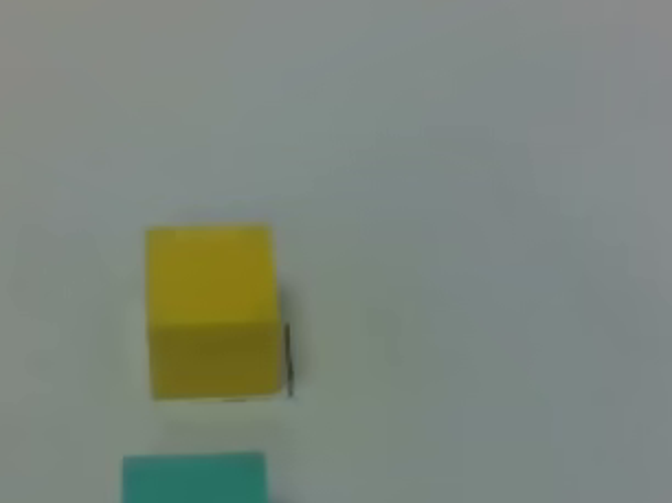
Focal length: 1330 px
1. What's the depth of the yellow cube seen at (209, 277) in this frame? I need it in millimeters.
412
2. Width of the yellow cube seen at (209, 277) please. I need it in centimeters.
4.0
